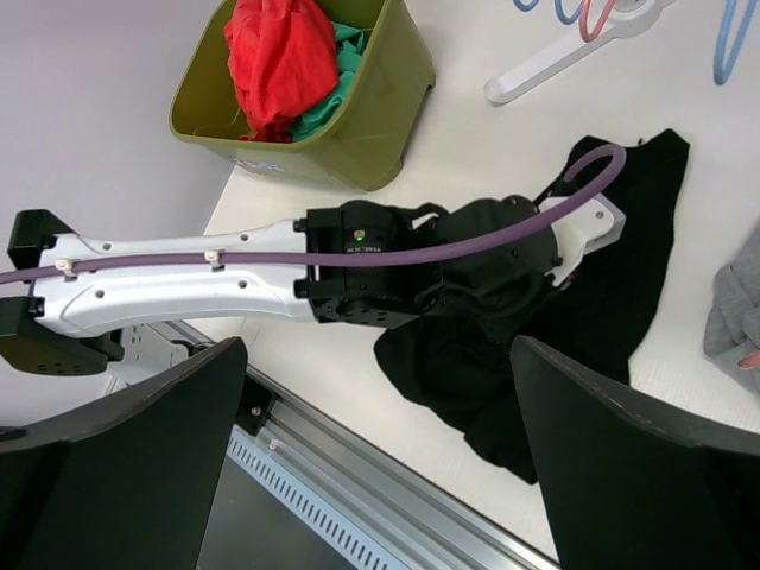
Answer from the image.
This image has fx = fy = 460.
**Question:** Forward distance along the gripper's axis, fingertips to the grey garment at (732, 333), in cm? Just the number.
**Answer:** 14.9

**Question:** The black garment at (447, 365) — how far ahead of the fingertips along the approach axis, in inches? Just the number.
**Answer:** 7.2

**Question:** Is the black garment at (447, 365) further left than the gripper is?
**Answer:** No

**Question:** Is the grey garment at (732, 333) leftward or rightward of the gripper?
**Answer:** right

